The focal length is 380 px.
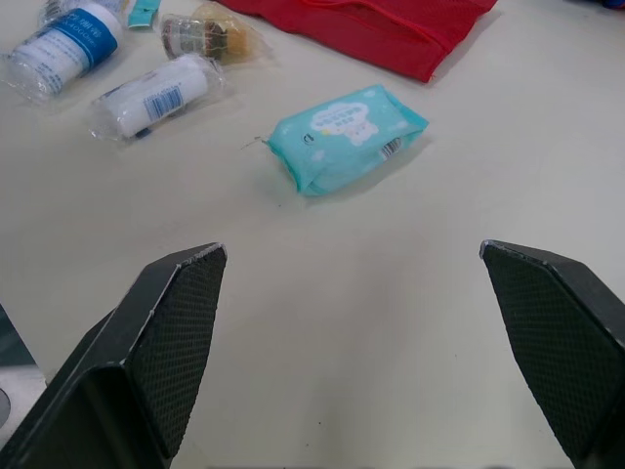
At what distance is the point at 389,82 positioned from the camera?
11.07 inches

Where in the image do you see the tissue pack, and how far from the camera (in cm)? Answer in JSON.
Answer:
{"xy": [347, 135], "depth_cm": 21.1}

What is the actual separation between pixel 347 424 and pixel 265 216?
0.350 ft

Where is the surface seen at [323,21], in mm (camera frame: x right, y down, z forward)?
(8, -173, 316)

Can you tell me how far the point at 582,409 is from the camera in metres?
0.065

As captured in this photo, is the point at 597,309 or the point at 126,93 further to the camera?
the point at 126,93

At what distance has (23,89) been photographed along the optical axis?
0.839 ft

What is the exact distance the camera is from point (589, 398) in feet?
0.206

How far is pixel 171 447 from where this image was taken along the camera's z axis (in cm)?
6.6

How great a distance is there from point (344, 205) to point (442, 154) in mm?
75

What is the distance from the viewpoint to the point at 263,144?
239 millimetres

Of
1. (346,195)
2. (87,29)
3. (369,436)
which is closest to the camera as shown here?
(369,436)

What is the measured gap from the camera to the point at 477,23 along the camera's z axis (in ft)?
1.123

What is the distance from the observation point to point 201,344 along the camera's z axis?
0.082 meters

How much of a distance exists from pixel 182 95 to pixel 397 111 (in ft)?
0.444

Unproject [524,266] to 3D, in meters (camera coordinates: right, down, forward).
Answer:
(0.045, 0.008, 0.082)

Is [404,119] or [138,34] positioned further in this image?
[138,34]

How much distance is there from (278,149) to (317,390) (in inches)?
4.84
